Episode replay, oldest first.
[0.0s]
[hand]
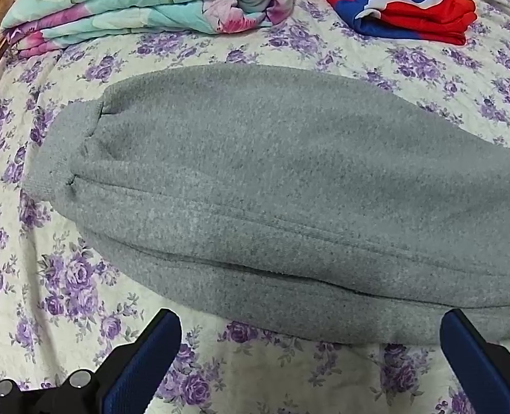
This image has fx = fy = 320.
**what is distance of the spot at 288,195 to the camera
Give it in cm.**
~22 centimeters.

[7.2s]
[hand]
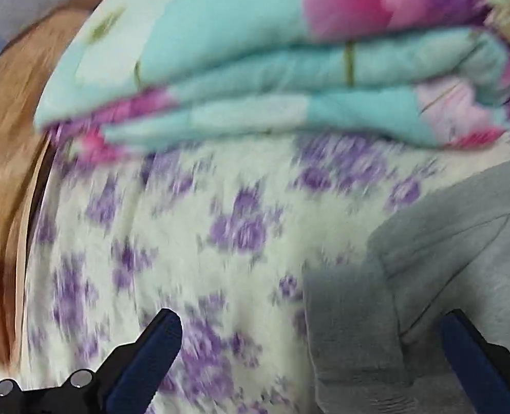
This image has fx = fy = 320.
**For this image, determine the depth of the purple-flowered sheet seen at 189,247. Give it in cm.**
~20 centimeters.

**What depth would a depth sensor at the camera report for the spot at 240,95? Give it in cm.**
~21 centimeters.

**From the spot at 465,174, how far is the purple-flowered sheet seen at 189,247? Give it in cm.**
~18 centimeters.

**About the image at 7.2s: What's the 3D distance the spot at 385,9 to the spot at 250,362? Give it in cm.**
~21 centimeters.

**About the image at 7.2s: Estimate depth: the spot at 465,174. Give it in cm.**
~17 centimeters.

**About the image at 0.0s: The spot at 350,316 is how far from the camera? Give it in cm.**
~17 centimeters.

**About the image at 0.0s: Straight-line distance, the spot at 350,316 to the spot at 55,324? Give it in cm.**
~22 centimeters.

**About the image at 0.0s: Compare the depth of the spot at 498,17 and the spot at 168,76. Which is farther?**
The spot at 498,17.

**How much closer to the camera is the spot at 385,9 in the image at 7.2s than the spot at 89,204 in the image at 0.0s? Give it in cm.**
4 centimeters.

